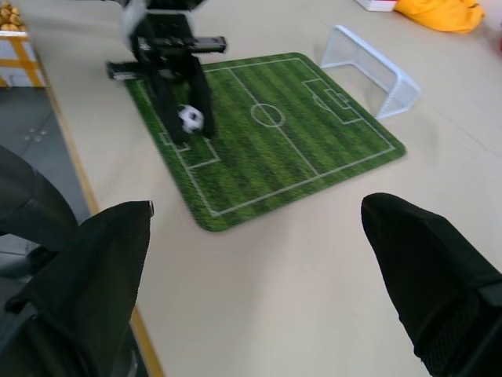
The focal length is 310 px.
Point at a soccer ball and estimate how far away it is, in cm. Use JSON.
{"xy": [192, 118], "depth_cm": 27.7}
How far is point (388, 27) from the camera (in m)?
0.56
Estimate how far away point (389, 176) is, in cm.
30.2
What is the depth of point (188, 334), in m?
0.18
